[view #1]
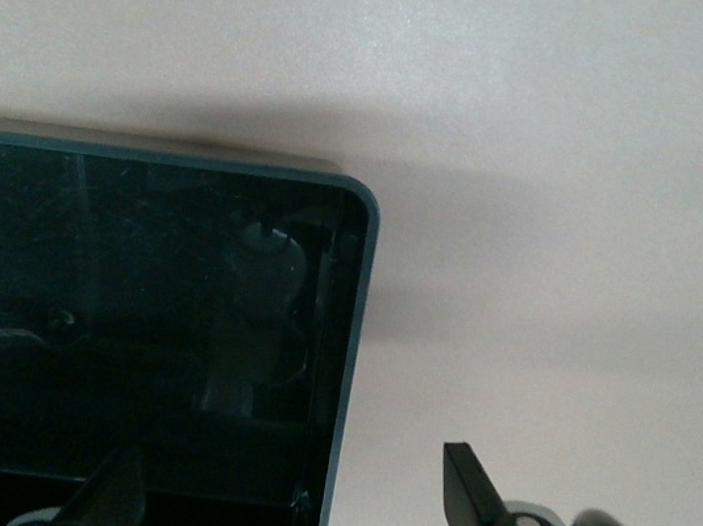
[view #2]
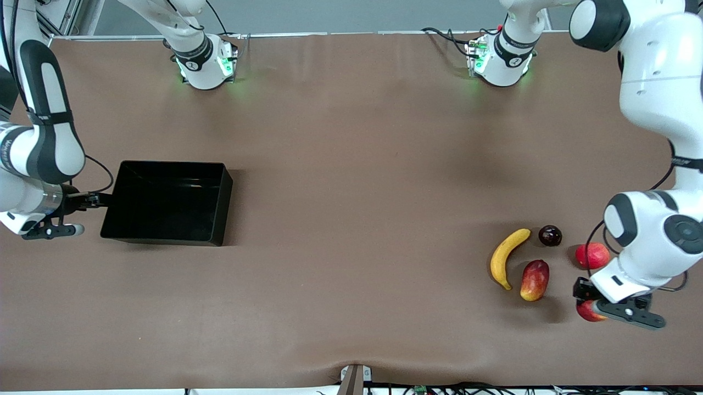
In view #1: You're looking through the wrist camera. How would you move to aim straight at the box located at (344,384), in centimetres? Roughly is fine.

Right by 2 cm, up by 1 cm

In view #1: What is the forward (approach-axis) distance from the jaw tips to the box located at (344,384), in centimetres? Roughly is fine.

4 cm

